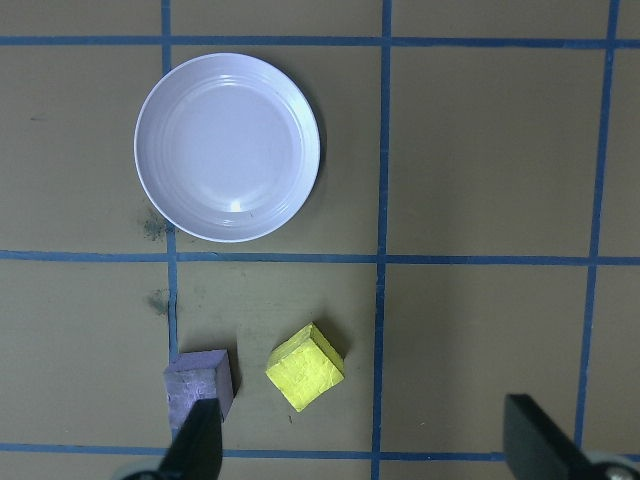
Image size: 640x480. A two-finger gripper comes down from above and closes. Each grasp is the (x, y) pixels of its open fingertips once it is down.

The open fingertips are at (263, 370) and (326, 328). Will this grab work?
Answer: Yes

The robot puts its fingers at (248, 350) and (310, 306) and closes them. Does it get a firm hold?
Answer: No

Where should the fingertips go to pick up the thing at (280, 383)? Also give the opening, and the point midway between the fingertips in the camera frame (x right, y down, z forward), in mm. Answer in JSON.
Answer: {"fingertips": [[278, 334], [332, 392]], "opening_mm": 89, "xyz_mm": [-22, 141, 514]}

